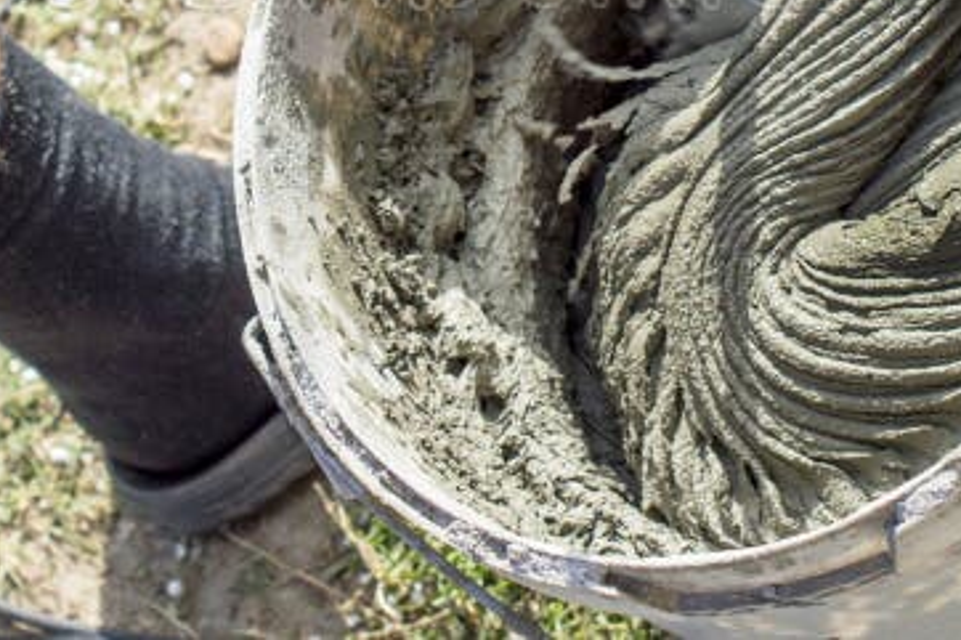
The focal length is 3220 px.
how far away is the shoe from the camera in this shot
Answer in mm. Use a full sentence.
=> In camera coordinates, the shoe has a depth of 1131 mm.
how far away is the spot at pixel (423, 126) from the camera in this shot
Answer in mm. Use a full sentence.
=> In camera coordinates, the spot at pixel (423, 126) has a depth of 1021 mm.
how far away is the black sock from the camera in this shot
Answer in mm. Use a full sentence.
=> In camera coordinates, the black sock has a depth of 1087 mm.
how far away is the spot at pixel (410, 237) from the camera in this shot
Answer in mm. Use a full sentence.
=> In camera coordinates, the spot at pixel (410, 237) has a depth of 1001 mm.
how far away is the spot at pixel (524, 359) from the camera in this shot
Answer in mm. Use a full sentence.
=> In camera coordinates, the spot at pixel (524, 359) has a depth of 981 mm.
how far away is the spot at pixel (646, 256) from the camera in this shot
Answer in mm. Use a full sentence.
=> In camera coordinates, the spot at pixel (646, 256) has a depth of 971 mm.
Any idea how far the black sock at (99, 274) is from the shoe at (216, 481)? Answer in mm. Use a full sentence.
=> In the real scene, the black sock at (99, 274) and the shoe at (216, 481) are separated by 96 mm, point to point.
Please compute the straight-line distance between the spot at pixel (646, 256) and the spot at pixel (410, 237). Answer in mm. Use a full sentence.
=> The 3D distance between the spot at pixel (646, 256) and the spot at pixel (410, 237) comes to 78 mm.
